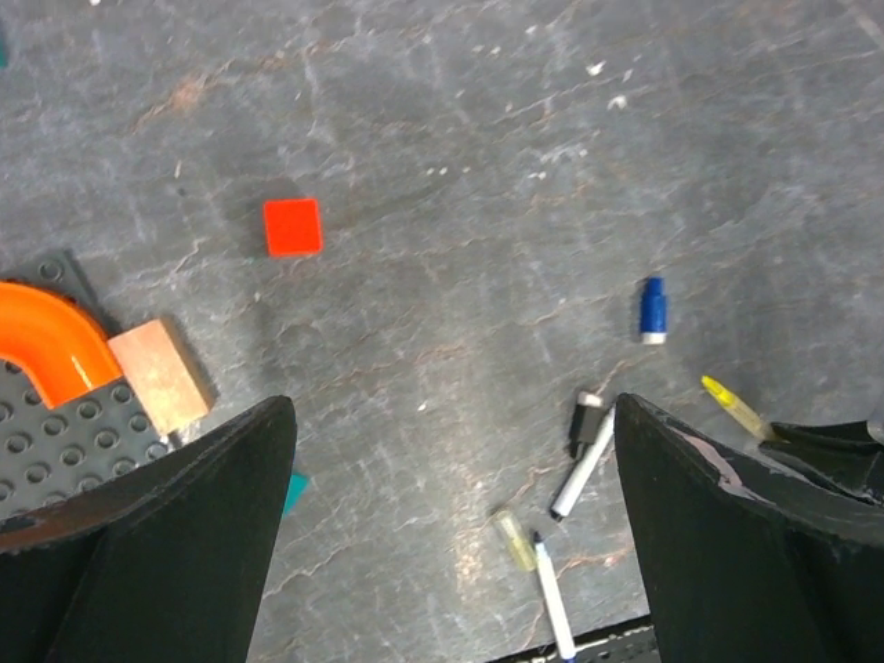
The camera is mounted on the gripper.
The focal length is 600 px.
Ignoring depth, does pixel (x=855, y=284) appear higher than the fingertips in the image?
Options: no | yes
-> yes
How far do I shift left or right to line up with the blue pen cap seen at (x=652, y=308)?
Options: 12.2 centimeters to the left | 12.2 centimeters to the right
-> 12.2 centimeters to the right
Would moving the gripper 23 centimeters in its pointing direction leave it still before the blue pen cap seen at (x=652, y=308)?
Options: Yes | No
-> No
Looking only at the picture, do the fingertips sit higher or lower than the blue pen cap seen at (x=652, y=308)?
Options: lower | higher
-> lower
